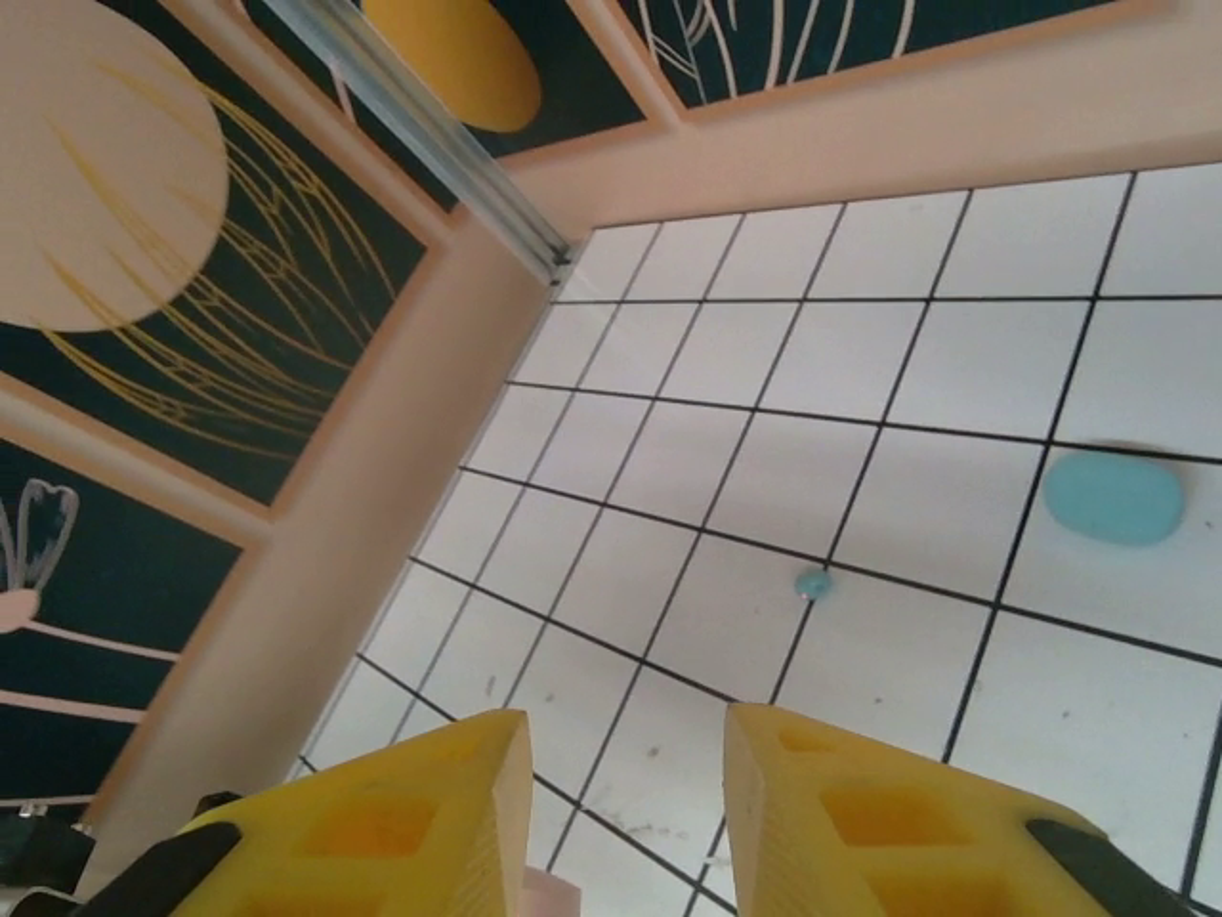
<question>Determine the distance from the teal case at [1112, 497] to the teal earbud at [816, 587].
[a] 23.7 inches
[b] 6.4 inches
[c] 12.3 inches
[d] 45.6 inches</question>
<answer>b</answer>
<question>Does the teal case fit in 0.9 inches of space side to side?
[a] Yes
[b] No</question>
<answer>b</answer>
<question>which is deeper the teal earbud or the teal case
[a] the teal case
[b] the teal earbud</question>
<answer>b</answer>
